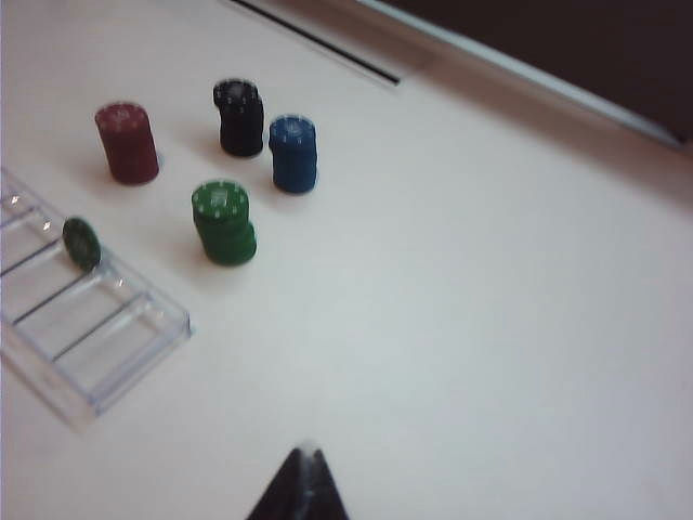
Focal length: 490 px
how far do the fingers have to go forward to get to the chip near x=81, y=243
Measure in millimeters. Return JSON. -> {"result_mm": 233}
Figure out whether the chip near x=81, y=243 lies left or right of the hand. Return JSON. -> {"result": "left"}
